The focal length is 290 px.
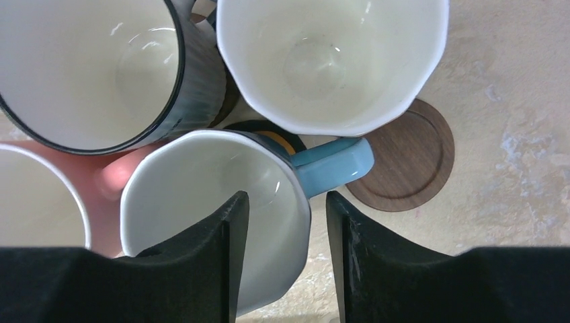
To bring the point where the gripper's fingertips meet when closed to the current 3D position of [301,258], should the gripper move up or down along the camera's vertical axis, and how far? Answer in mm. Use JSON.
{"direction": "down", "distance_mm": 24}

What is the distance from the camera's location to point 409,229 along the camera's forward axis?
239 millimetres

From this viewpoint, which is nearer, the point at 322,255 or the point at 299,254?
the point at 299,254

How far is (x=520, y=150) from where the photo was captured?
228 millimetres

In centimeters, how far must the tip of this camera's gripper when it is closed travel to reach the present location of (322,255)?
11.6

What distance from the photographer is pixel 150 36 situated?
216 millimetres

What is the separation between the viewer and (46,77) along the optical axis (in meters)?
0.14

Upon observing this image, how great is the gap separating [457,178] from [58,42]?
0.892ft

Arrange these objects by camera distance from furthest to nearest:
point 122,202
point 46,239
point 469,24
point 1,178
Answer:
1. point 469,24
2. point 46,239
3. point 1,178
4. point 122,202

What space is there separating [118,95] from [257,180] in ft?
0.38

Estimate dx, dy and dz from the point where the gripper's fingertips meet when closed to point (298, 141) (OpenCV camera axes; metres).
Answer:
(0.008, -0.034, 0.079)

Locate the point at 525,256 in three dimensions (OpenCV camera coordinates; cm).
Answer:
(2.7, 1.0, 3.4)

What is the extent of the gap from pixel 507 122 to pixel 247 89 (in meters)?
0.22

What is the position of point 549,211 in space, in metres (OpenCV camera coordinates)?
(0.211, 0.037, 0.235)

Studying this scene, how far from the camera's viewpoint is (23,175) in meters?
0.15

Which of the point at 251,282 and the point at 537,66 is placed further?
the point at 537,66

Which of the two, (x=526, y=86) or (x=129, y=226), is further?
(x=526, y=86)

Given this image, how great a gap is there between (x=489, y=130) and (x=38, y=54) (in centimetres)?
28.8

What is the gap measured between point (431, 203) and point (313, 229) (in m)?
0.10

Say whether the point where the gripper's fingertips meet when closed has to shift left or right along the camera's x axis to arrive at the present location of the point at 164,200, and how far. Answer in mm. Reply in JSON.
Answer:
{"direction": "left", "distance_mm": 57}

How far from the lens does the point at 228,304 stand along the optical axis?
0.10 metres

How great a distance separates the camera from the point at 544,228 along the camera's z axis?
237mm

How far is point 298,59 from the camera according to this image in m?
0.21

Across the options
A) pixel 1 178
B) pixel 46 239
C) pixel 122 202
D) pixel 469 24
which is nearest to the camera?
pixel 122 202

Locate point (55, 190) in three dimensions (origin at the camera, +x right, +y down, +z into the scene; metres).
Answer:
(-0.145, 0.015, 0.178)

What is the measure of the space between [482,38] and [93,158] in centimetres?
26.9

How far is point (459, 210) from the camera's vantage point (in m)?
0.24
